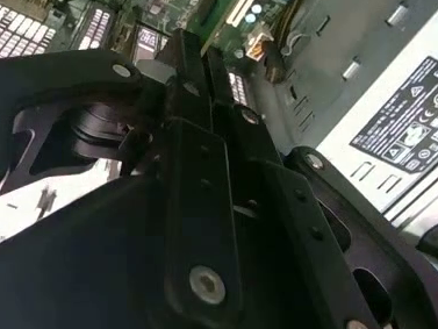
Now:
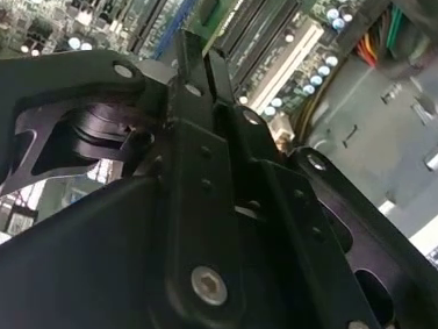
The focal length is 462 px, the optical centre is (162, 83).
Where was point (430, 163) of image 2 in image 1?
[390, 19]
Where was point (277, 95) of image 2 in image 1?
[256, 0]
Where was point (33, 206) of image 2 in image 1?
hidden
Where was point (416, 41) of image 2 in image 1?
out of view
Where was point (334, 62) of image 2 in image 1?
out of view
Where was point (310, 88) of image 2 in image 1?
out of view
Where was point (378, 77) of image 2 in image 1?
out of view
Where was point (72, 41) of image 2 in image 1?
out of view
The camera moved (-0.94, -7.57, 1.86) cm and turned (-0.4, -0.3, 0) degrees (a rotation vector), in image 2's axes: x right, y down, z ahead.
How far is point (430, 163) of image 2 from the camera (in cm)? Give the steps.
Same point in image 1: (390, 19)
Lens distortion: small
Corrected for the turn = (390, 19) rotated by (0.4, 0.3, 0) degrees = (393, 16)
Shift in y = 16 − 163 = -147 px
Pixels from centre = 16 − 83 = -67 px
Depth = (focal length × move down − pixels from centre × move ahead) ÷ shift = (462 × (-7.57) − (-67) × 1.86) ÷ (-147) = (-3497.34 − (-124.62)) ÷ (-147) = -3372.72 ÷ (-147) = 22.9 cm
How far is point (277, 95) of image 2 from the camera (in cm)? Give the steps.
Same point in image 1: (256, 0)
Lens distortion: small
Corrected for the turn = (256, 0) rotated by (0.4, 0.3, 0) degrees = (259, -3)
Shift in y = -3 − 95 = -98 px
Pixels from centre = -3 − 83 = -86 px
Depth = (focal length × move down − pixels from centre × move ahead) ÷ shift = (462 × (-7.57) − (-86) × 1.86) ÷ (-98) = (-3497.34 − (-159.96)) ÷ (-98) = -3337.38 ÷ (-98) = 34.1 cm
